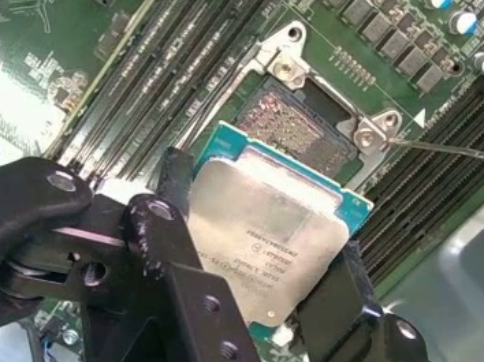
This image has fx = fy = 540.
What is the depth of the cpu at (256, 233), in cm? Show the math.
Actual size ~ 4.1 cm
Endpoints: (189, 195), (324, 272)
Apparent size = sqrt((324 - 189)**2 + (272 - 195)**2) = 155 px
Depth = focal length * actual size / apparent size = 540 * 4.1 / 155 = 14.3 cm
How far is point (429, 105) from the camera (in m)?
0.231
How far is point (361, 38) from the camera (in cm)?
21.8
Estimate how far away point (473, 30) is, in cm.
21.1
